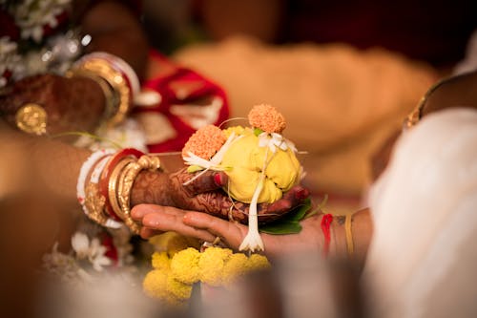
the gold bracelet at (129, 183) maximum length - 2.9 inches
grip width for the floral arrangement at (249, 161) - 4.7 inches
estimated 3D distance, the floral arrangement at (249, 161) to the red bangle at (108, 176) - 6.8 inches
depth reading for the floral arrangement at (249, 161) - 30.4 inches
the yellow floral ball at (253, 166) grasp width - 2.9 inches
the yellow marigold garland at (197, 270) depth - 31.0 inches
